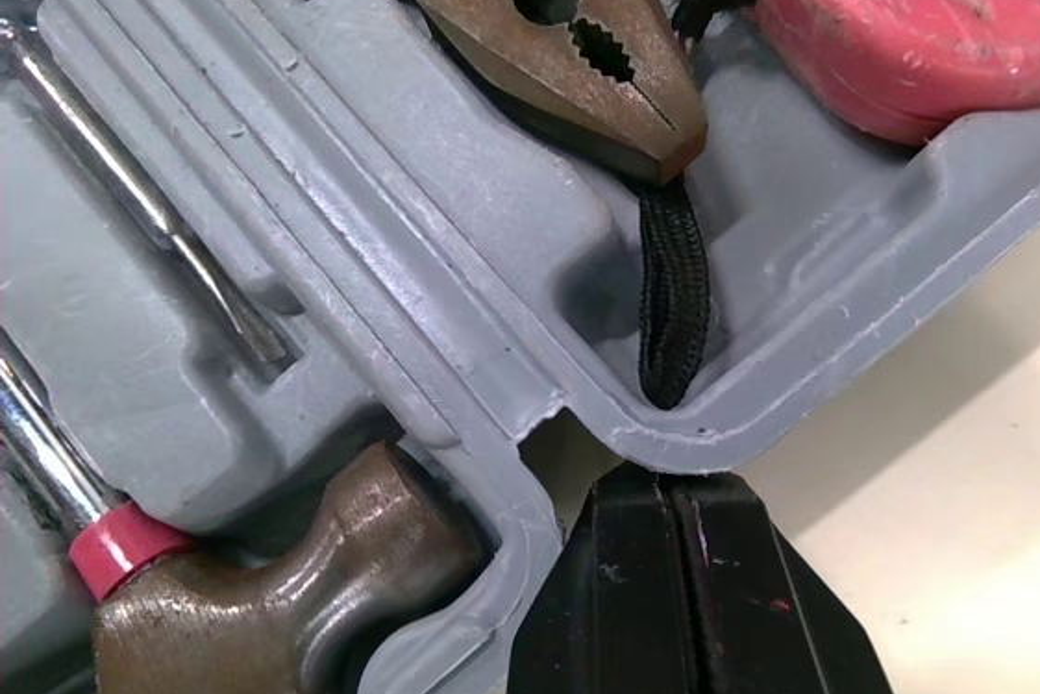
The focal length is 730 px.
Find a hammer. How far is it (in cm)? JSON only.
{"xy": [241, 659], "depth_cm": 8.9}
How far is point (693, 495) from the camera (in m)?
0.087
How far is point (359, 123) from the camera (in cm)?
9.5
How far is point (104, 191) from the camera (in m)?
0.100
